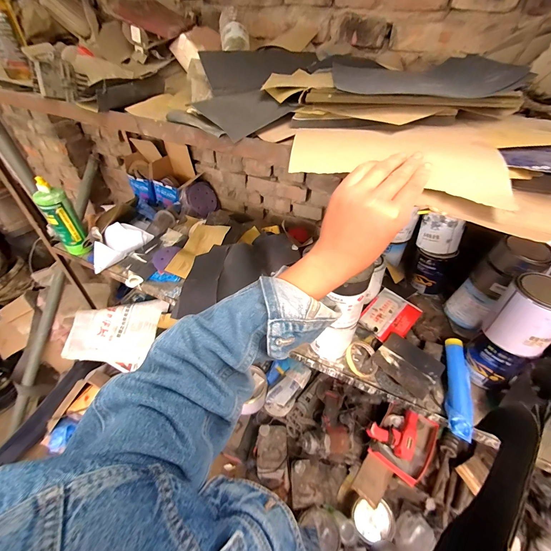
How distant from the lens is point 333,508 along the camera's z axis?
1221 mm

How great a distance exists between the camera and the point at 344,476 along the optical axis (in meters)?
1.276

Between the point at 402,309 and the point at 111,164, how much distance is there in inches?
58.51

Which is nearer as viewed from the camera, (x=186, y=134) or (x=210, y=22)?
(x=186, y=134)

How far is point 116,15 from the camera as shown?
0.581 m

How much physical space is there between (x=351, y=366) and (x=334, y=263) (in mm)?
444

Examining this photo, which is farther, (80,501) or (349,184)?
(349,184)

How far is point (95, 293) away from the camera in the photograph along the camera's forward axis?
1.418 m

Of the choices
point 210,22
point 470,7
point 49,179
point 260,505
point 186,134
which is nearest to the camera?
point 260,505

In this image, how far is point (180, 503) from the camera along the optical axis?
22.8cm

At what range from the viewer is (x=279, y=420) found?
101.8cm

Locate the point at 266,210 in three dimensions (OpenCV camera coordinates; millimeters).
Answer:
(-39, -269, 1135)

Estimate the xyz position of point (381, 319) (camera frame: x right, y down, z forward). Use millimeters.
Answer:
(295, 124, 765)

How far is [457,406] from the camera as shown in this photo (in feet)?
1.942

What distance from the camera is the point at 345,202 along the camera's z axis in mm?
280

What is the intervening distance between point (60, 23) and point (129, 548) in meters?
1.015

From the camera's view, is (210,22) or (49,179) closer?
(210,22)

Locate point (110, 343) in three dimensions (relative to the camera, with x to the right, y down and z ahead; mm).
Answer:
(-687, 283, 1149)

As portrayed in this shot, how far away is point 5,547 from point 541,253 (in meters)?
0.873

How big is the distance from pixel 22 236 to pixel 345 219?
8.140ft

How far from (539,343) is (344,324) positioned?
35.6 centimetres

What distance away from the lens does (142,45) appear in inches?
23.13

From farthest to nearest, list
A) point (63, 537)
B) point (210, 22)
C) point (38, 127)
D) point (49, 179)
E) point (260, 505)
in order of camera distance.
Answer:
point (49, 179) > point (38, 127) > point (210, 22) > point (260, 505) > point (63, 537)
